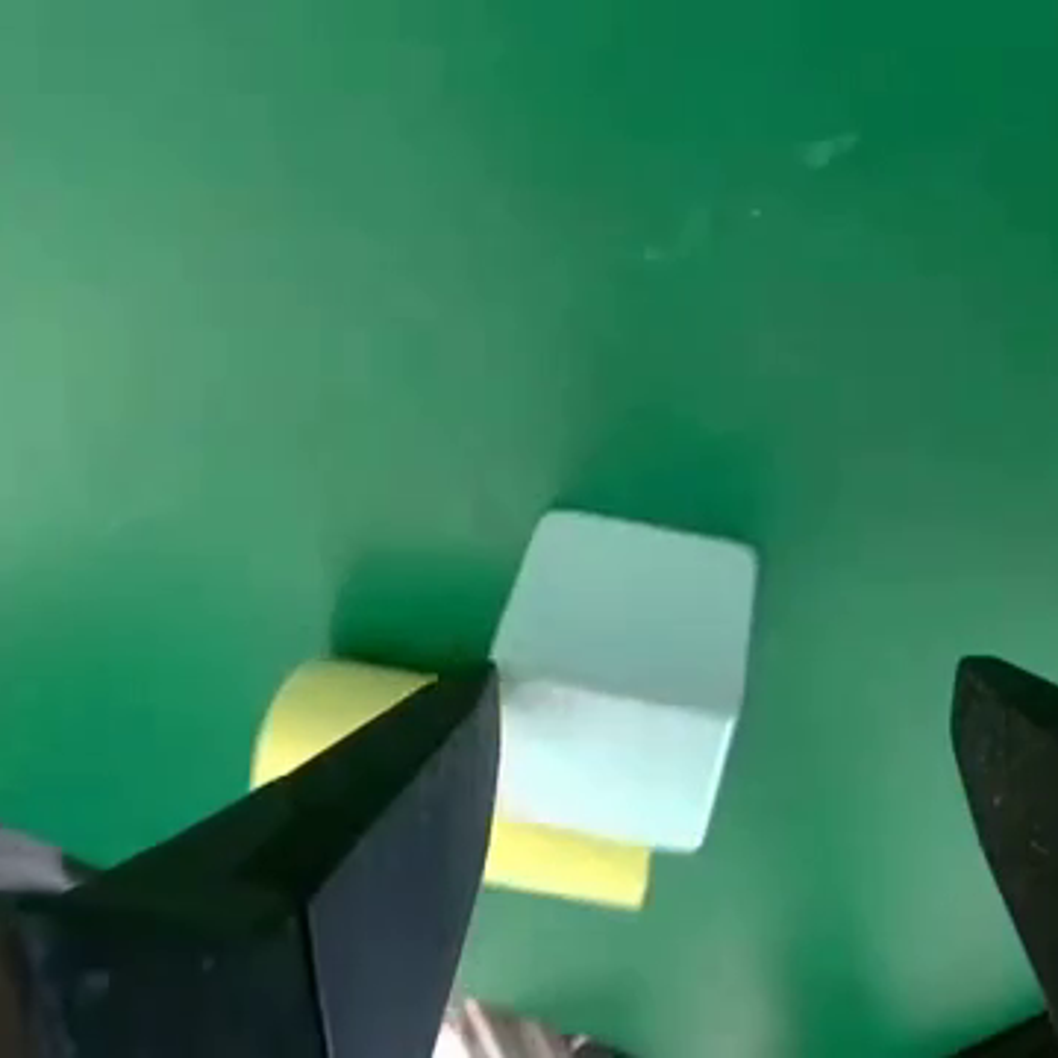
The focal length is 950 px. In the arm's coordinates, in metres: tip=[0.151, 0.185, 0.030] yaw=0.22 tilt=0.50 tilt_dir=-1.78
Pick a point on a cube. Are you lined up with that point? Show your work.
Cube: at (621, 677)
Spot straight below the gripper: (765, 484)
Offset right in the image ≈ -0.012 m
Offset up in the image ≈ -0.002 m
Image right, in the arm's axes = (cos(yaw), sin(yaw)) = (cos(0.22), sin(0.22)) = (0.976, 0.218)
Image up, in the arm's axes = (-sin(yaw), cos(yaw)) = (-0.218, 0.976)
Move = offset right × image right + offset up × image up = -0.012 × (0.976, 0.218) + (-0.002) × (-0.218, 0.976) = (-0.011, -0.005) m
New position = tip + move = (0.151, 0.185) + (-0.011, -0.005) = (0.140, 0.180) m
Length of the move = √((-0.011)² + (-0.005)²) = 0.012 m
Lined up (within 0.02 m)? 0.012 < 0.02, so yes
